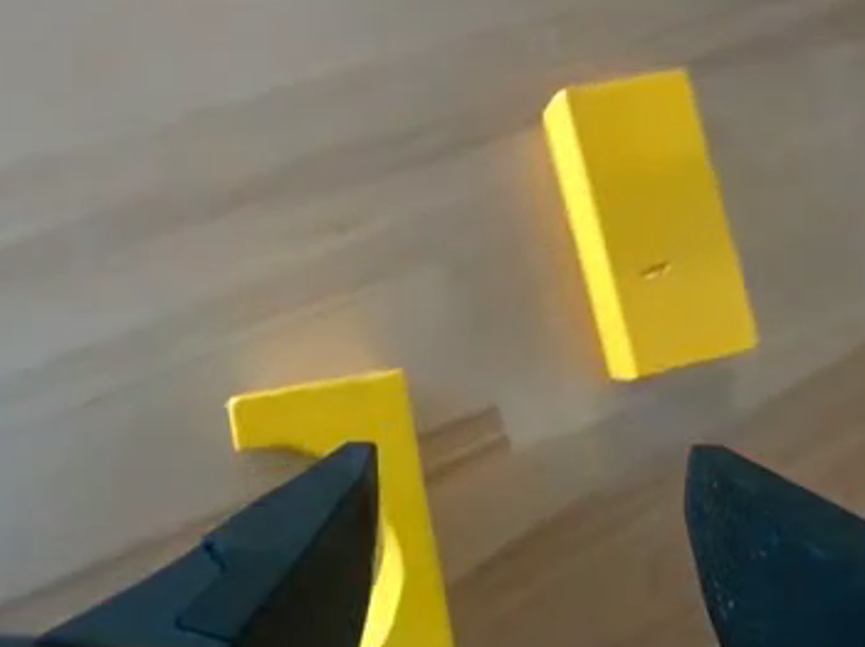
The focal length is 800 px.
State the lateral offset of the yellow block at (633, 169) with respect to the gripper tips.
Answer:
Right: 2.3 cm.
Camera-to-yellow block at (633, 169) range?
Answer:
16.4 cm.
